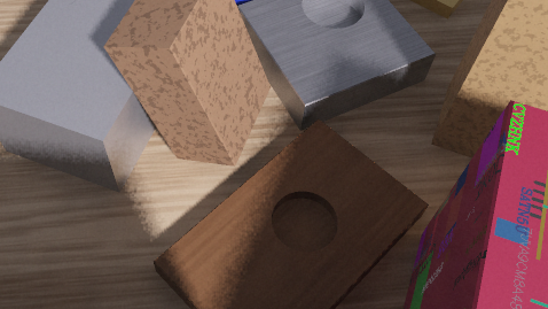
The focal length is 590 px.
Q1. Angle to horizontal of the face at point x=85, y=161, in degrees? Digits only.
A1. 90

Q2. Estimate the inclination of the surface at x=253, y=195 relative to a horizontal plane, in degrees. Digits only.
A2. 0

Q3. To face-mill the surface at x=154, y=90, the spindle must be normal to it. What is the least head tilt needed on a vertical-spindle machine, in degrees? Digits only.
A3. 90

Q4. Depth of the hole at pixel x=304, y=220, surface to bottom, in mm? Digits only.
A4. 7

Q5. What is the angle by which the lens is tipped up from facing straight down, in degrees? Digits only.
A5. 32

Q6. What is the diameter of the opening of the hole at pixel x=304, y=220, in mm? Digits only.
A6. 28

